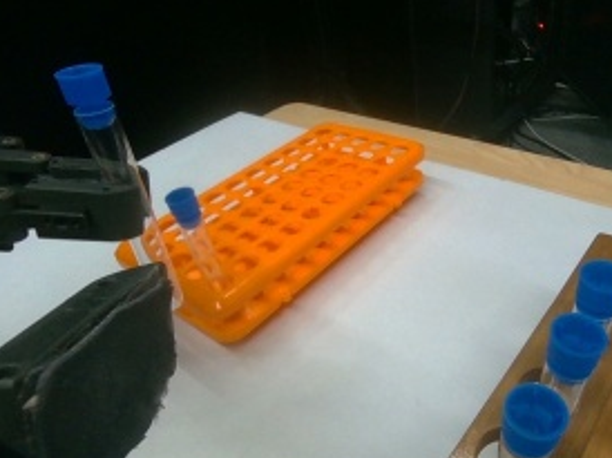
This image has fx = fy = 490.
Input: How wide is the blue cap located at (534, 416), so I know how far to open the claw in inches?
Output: 0.8 inches
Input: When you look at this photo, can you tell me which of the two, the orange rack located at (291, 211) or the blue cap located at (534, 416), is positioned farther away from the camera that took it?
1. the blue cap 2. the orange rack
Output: 2.
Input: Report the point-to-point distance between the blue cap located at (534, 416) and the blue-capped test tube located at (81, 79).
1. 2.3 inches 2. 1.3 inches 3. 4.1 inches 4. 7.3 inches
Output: 4.
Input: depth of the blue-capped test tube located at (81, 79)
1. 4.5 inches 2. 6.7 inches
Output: 2.
